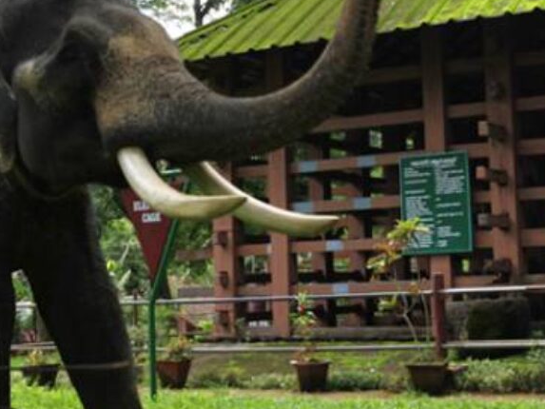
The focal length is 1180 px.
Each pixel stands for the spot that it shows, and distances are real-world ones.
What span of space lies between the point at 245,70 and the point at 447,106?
10.4 ft

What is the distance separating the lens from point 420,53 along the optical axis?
42.9ft

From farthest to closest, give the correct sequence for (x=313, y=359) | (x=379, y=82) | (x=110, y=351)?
1. (x=379, y=82)
2. (x=313, y=359)
3. (x=110, y=351)

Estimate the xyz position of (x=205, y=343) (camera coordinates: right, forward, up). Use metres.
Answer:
(-0.77, 13.65, -1.61)

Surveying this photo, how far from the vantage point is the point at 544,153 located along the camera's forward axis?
12.3 metres

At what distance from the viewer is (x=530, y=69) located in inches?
525

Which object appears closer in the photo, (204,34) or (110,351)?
(110,351)

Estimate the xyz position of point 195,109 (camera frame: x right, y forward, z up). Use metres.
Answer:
(-0.29, 4.45, 0.36)

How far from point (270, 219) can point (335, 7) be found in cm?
899

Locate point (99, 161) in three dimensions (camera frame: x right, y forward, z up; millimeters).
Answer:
(-705, 4830, 176)

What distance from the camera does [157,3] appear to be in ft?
74.2

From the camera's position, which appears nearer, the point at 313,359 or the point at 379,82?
the point at 313,359

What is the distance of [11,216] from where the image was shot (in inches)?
207

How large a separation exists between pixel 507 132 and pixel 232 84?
11.7 ft

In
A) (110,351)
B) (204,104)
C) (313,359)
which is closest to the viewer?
(204,104)

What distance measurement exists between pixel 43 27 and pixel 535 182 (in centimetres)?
876

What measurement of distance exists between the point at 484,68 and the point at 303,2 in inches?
100

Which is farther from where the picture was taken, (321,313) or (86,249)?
(321,313)

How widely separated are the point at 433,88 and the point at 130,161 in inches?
333

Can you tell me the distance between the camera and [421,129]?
48.4 feet

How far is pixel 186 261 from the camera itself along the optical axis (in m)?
14.5

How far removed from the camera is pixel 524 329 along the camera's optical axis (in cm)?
1158

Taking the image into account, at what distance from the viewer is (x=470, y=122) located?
14557mm
